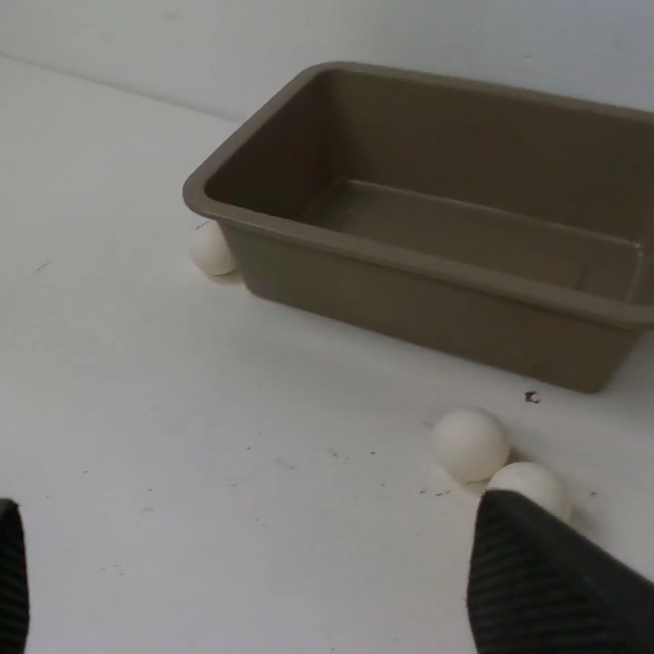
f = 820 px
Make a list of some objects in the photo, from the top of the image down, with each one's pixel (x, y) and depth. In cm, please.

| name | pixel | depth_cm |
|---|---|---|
| white ball | [210, 252] | 59.7 |
| white ball | [470, 444] | 43.6 |

